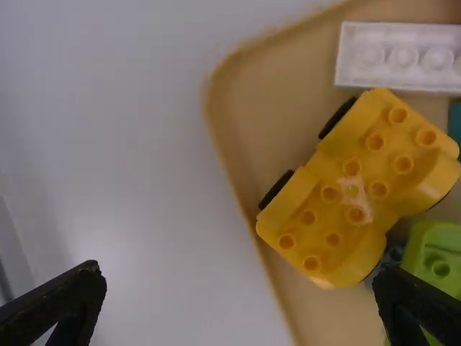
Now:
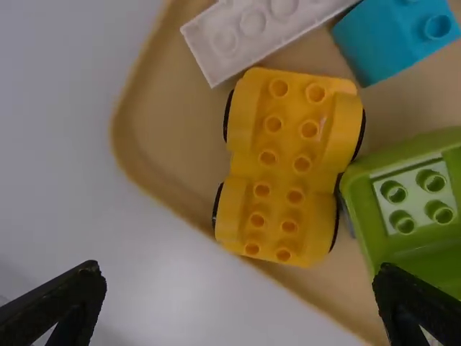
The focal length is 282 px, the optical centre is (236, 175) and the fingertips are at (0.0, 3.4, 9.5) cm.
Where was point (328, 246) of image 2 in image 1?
[359, 277]
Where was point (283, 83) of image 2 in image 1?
[403, 114]
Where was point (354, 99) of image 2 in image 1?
[453, 161]
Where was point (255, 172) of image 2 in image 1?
[332, 175]
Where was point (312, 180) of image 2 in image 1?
[380, 209]
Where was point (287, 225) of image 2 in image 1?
[333, 237]
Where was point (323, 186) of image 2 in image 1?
[384, 219]
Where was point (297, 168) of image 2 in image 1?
[373, 190]
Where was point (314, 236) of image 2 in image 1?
[352, 262]
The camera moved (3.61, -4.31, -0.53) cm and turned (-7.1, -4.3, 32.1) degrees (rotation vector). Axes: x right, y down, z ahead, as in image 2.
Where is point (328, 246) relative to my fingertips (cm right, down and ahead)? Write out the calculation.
Same point in image 1: (359, 277)
Lens distortion: small
Without the rotation = (359, 277) rotated by (7.1, 4.3, -32.1) degrees = (408, 157)
Disparity in y = 157 - 246 = -89 px
Pixels from centre = 157 - 175 = -18 px
Depth = (focal length * move down - pixels from centre * move ahead) / disparity = (282 * (-4.31) - (-18) * (-0.53)) / (-89) = (-1215.42 - 9.54) / (-89) = -1224.96 / (-89) = 13.8 cm
Right of the camera = (x - centre x) * depth / focal length = (328 - 236) * 13.8 / 282 = 4.5 cm
Down from the camera = (y - centre y) * depth / focal length = (246 - 175) * 13.8 / 282 = 3.5 cm
From the fingertips = (right, down, depth) - fingertips = (4.5, 3.5, 13.8) - (0.0, 3.4, 9.5) = (4.5, 0.1, 4.3) cm
Between the fingers? no
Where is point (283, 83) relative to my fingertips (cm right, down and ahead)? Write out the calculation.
Same point in image 1: (403, 114)
Lens distortion: small
Without the rotation = (403, 114) rotated by (7.1, 4.3, -32.1) degrees = (367, -21)
Disparity in y = -21 - 83 = -104 px
Pixels from centre = -21 - 175 = -196 px
Depth = (focal length * move down - pixels from centre * move ahead) / disparity = (282 * (-4.31) - (-196) * (-0.53)) / (-104) = (-1215.42 - 103.88) / (-104) = -1319.3 / (-104) = 12.7 cm
Right of the camera = (x - centre x) * depth / focal length = (283 - 236) * 12.7 / 282 = 2.1 cm
Down from the camera = (y - centre y) * depth / focal length = (83 - 175) * 12.7 / 282 = -4.1 cm
From the fingertips = (right, down, depth) - fingertips = (2.1, -4.1, 12.7) - (0.0, 3.4, 9.5) = (2.1, -7.5, 3.2) cm
Between the fingers? no
